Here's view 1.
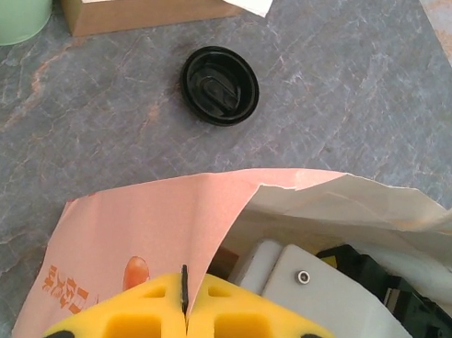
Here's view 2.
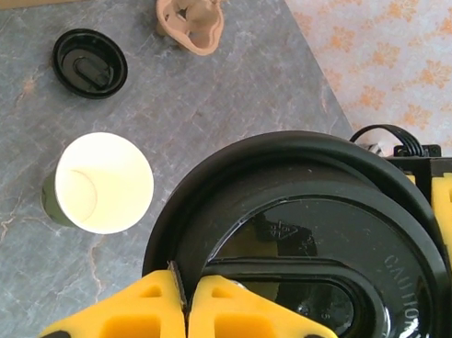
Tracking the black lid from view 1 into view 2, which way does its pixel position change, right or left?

Left

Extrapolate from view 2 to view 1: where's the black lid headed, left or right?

Right

